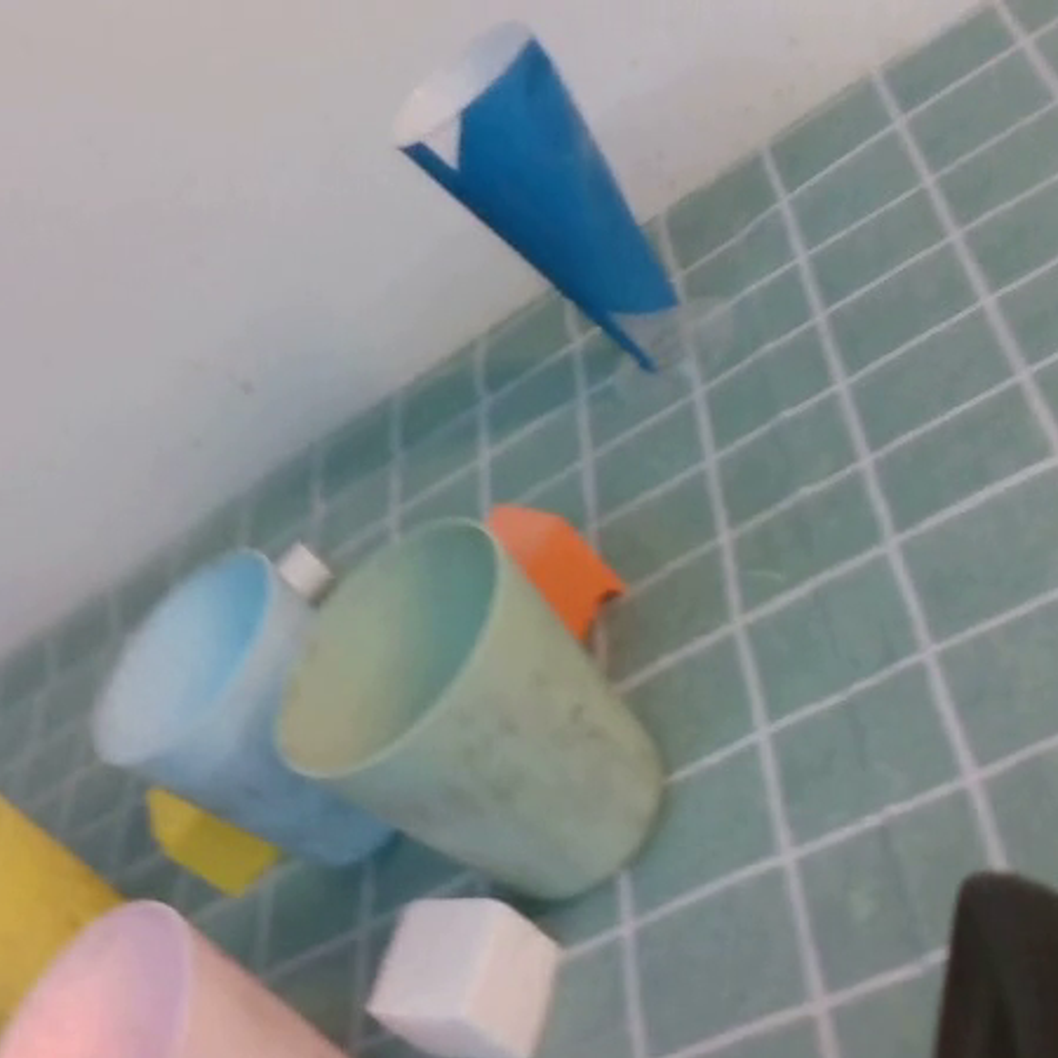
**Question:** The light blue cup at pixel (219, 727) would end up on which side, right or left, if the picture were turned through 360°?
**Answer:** left

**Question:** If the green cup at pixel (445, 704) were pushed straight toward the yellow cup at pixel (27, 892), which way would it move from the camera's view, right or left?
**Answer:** left

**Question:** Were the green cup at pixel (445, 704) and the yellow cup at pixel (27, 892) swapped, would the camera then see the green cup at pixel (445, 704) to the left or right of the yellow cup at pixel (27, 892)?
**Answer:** left

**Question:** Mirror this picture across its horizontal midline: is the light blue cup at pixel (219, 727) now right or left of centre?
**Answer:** left

